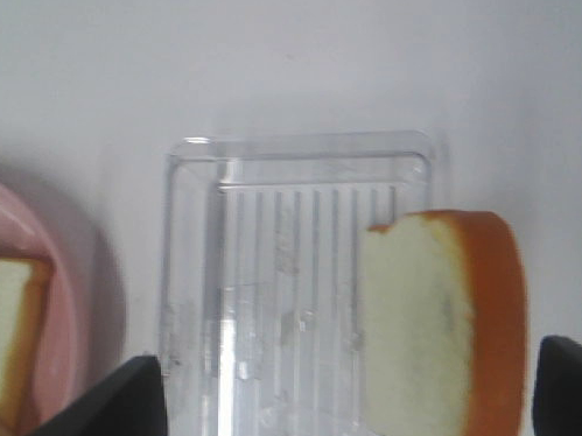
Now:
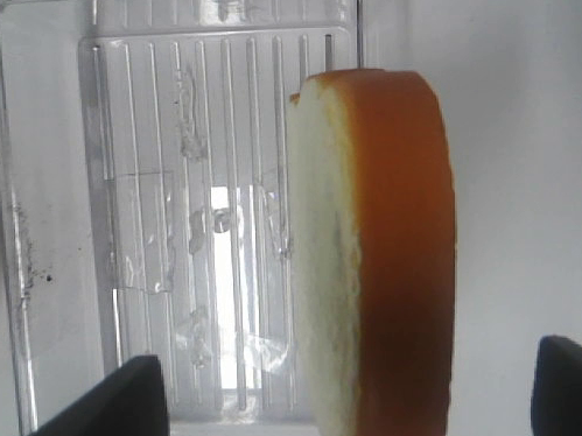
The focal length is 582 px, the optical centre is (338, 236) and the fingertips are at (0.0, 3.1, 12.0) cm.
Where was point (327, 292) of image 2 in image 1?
[431, 347]
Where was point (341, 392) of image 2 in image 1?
[449, 407]
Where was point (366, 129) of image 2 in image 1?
[474, 238]
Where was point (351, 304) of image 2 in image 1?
[462, 346]
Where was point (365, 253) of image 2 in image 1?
[478, 311]
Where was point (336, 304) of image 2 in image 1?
[443, 352]
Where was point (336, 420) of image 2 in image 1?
[442, 430]
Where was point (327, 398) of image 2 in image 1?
[430, 420]
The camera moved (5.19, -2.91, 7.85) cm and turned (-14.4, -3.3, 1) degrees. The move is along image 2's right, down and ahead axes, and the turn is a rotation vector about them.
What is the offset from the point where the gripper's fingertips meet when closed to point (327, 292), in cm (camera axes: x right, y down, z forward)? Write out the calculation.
Same point in image 1: (431, 347)
Lens distortion: small
Corrected for the turn = (431, 347) rotated by (14.4, 3.3, -1) degrees = (465, 198)
Disparity in x = 465 − 327 = 138 px
Pixels from centre = 465 − 338 = 127 px
Depth = (focal length × move right − pixels from centre × move ahead) ÷ disparity = (582 × 5.19 − 127 × 7.85) ÷ 138 = (3020.58 − 996.95) ÷ 138 = 2023.63 ÷ 138 = 14.7 cm
Right of the camera = (x − centre x) × depth ÷ focal length = (327 − 338) × 14.7 ÷ 582 = -0.3 cm
Down from the camera = (y − centre y) × depth ÷ focal length = (292 − 236) × 14.7 ÷ 582 = 1.4 cm
From the fingertips = (right, down, depth) − fingertips = (-0.3, 1.4, 14.7) − (0.0, 3.1, 12.0) = (-0.3, -1.7, 2.7) cm
Between the fingers? no
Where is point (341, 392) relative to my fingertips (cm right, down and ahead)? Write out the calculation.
Same point in image 1: (449, 407)
Lens distortion: small
Corrected for the turn = (449, 407) rotated by (14.4, 3.3, -1) degrees = (481, 255)
Disparity in x = 481 − 341 = 140 px
Pixels from centre = 481 − 338 = 143 px
Depth = (focal length × move right − pixels from centre × move ahead) ÷ disparity = (582 × 5.19 − 143 × 7.85) ÷ 140 = (3020.58 − 1122.55) ÷ 140 = 1898.03 ÷ 140 = 13.6 cm
Right of the camera = (x − centre x) × depth ÷ focal length = (341 − 338) × 13.6 ÷ 582 = 0.1 cm
Down from the camera = (y − centre y) × depth ÷ focal length = (392 − 236) × 13.6 ÷ 582 = 3.6 cm
From the fingertips = (right, down, depth) − fingertips = (0.1, 3.6, 13.6) − (0.0, 3.1, 12.0) = (0.1, 0.5, 1.6) cm
Between the fingers? maybe
